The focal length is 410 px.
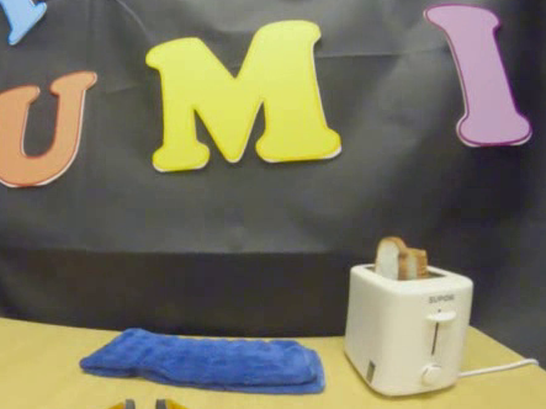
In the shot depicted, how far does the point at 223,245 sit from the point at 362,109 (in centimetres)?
37.0

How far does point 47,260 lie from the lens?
728 millimetres

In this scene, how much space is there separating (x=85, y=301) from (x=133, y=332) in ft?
0.521

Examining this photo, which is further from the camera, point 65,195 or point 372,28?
point 65,195

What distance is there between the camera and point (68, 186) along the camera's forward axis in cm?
74.3

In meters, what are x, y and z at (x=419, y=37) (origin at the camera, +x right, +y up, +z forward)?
(0.300, 0.345, 0.647)

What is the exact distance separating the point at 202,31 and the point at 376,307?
0.662 meters

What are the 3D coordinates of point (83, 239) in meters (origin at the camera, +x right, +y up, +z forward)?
(-0.379, -0.080, 0.722)

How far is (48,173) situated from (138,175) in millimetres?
229

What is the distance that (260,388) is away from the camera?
1.534ft

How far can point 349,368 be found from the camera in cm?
54.0

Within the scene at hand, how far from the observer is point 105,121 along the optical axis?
751 millimetres

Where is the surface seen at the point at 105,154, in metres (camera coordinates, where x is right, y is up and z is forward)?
(-0.335, 0.120, 0.743)

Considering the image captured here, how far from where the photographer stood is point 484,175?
617 millimetres

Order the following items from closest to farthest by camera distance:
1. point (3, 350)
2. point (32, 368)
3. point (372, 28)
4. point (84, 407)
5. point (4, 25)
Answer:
1. point (84, 407)
2. point (32, 368)
3. point (3, 350)
4. point (372, 28)
5. point (4, 25)

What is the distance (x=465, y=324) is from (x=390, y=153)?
13.39 inches

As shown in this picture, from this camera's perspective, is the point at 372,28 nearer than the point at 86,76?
Yes

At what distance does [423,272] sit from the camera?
1.678ft

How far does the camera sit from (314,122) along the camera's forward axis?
684mm

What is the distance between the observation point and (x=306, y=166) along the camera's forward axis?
0.681m

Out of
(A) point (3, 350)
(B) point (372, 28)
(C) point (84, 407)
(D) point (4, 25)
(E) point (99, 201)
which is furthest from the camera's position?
(D) point (4, 25)

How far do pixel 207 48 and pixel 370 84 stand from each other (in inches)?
12.89

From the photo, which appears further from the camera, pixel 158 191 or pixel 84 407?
pixel 158 191
